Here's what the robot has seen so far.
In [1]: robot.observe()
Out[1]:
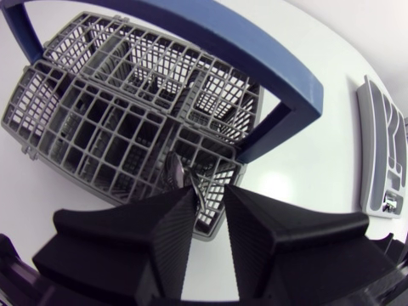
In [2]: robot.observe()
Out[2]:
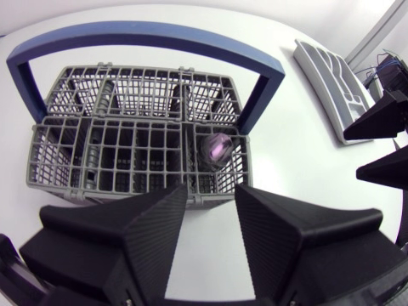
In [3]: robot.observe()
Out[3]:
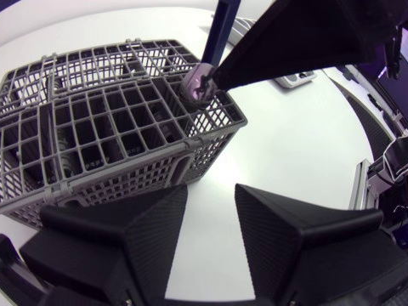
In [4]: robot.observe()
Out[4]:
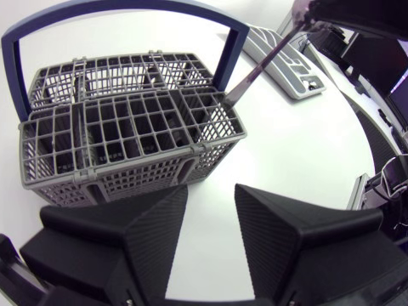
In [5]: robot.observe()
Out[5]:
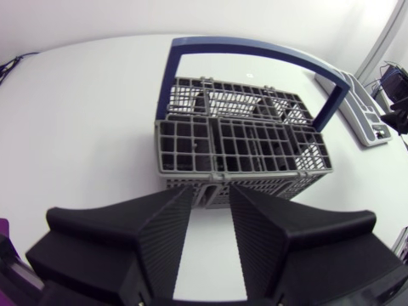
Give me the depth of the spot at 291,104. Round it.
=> Approximately 27 cm
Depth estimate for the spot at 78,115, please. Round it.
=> Approximately 32 cm
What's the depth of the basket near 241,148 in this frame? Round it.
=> Approximately 21 cm
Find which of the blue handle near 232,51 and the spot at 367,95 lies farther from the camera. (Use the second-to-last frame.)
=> The spot at 367,95
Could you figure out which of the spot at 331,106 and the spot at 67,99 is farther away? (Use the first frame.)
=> The spot at 331,106
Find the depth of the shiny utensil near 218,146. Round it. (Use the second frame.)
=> Approximately 16 cm
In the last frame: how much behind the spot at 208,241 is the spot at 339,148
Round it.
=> Approximately 16 cm
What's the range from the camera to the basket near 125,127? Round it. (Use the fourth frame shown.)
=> Approximately 17 cm
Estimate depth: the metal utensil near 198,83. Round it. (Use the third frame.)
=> Approximately 14 cm
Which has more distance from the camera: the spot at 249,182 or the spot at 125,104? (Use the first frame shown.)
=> The spot at 249,182
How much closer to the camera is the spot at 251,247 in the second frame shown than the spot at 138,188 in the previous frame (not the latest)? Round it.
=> 13 cm
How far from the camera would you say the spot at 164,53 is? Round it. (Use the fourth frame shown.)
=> Approximately 22 cm
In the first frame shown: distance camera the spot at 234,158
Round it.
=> Approximately 14 cm
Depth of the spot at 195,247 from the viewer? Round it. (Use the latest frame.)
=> Approximately 25 cm
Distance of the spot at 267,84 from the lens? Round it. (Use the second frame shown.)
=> Approximately 13 cm
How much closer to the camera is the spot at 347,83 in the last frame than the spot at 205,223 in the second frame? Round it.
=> 10 cm
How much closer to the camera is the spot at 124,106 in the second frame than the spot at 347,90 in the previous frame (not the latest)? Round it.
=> 69 cm
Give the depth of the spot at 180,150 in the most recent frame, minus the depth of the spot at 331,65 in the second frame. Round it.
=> -32 cm
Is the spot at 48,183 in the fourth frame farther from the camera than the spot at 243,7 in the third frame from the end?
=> No
